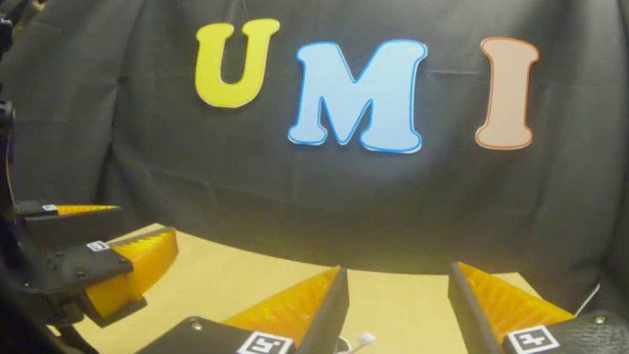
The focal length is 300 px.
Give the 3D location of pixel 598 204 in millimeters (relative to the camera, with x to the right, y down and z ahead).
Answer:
(715, 117, 481)

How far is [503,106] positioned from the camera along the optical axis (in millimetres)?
566

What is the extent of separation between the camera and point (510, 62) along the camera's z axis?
0.546 metres

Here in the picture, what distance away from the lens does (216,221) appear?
0.927 meters

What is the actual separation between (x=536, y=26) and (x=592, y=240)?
0.720 m

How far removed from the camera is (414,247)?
711 mm

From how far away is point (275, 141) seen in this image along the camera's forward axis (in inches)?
32.69

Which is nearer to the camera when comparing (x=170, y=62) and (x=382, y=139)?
(x=382, y=139)

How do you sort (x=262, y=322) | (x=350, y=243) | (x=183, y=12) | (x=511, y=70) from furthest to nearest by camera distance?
(x=183, y=12)
(x=350, y=243)
(x=511, y=70)
(x=262, y=322)

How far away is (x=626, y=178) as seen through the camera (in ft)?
1.415

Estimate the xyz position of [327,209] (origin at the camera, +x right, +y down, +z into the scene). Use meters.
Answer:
(0.032, 0.101, 0.786)

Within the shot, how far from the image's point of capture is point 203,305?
21.01 inches

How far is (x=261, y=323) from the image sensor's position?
0.332ft

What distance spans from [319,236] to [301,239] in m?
0.060

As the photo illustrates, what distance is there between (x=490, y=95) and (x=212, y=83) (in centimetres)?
85.6

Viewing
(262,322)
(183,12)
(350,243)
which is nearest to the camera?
(262,322)

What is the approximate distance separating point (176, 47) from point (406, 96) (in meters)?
0.905

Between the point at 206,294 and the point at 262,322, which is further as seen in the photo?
the point at 206,294

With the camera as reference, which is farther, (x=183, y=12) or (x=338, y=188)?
(x=183, y=12)

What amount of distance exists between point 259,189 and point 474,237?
61.8 centimetres

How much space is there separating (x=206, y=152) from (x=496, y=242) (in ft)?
3.004

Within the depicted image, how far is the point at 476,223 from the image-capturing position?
643 mm

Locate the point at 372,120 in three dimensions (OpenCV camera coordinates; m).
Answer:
(0.142, -0.159, 0.701)
